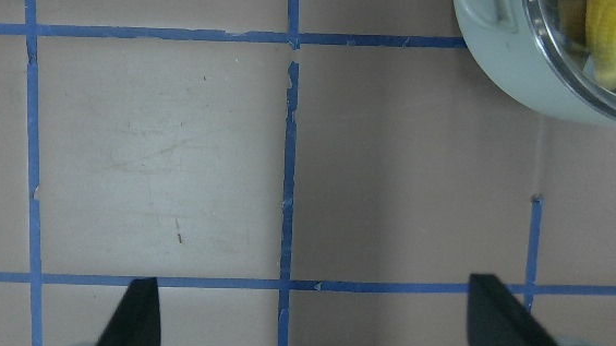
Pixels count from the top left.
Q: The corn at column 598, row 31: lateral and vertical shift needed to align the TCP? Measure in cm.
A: Go 23.7 cm right and 8.9 cm up.
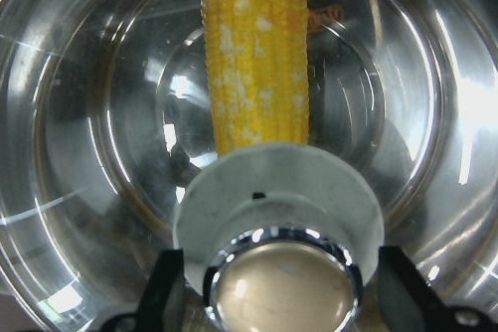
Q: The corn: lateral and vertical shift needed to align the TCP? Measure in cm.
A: Go 0.7 cm left and 8.8 cm up.
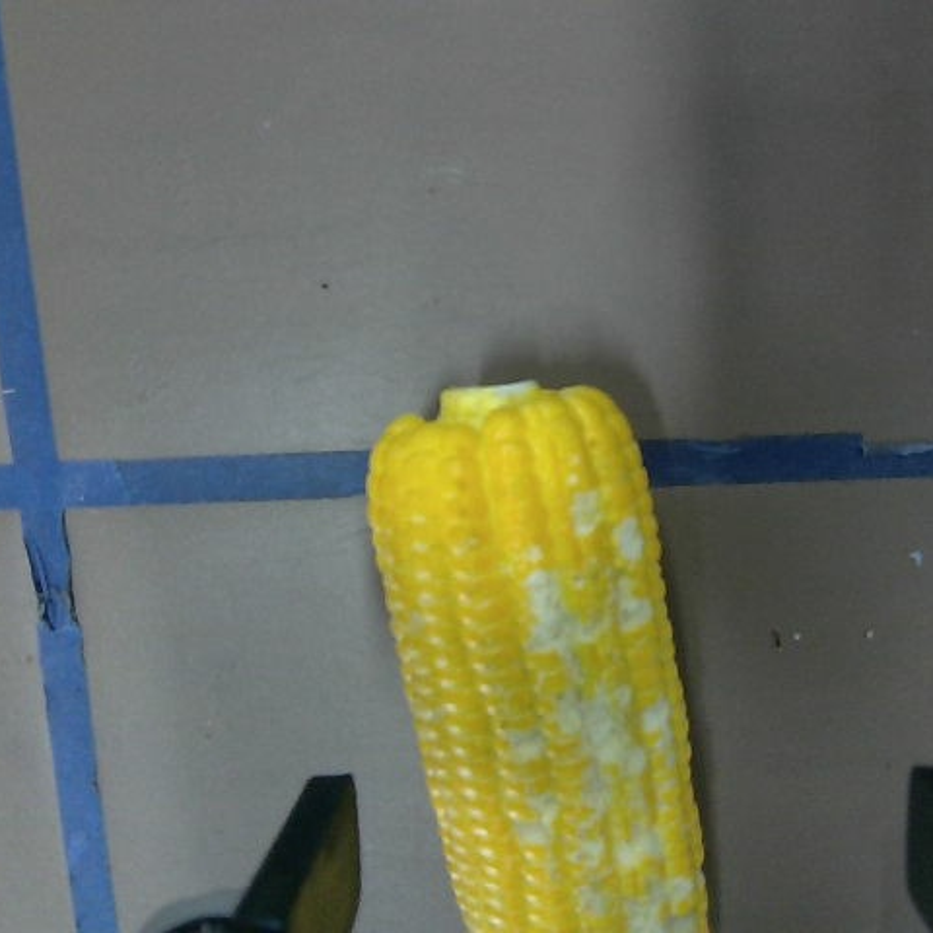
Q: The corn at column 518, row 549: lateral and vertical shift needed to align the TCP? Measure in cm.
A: Go 1.8 cm left and 4.6 cm up.
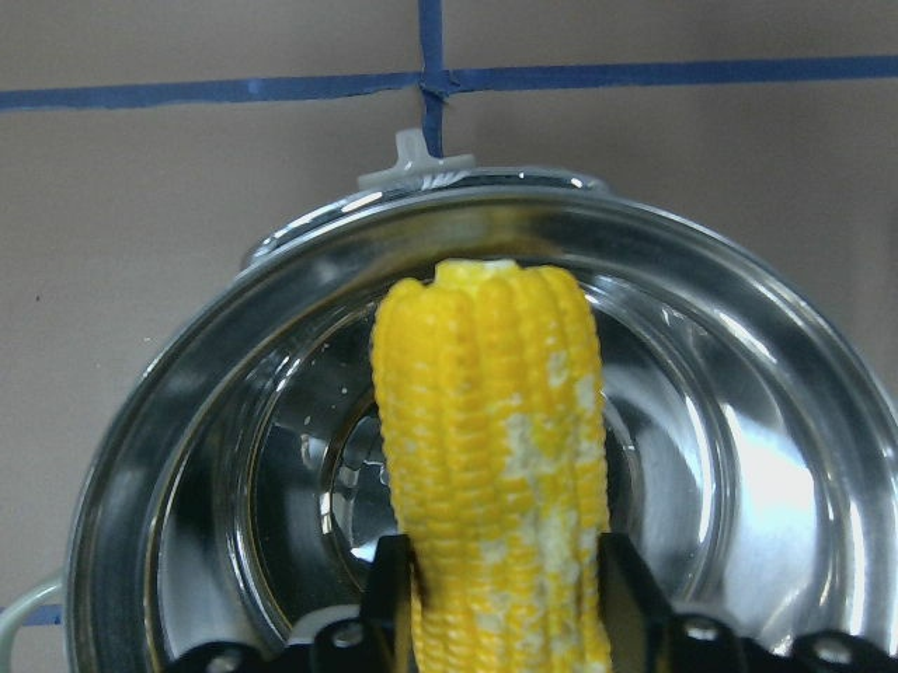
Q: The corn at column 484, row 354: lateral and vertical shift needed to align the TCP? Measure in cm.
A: Go 0.5 cm left and 5.6 cm up.
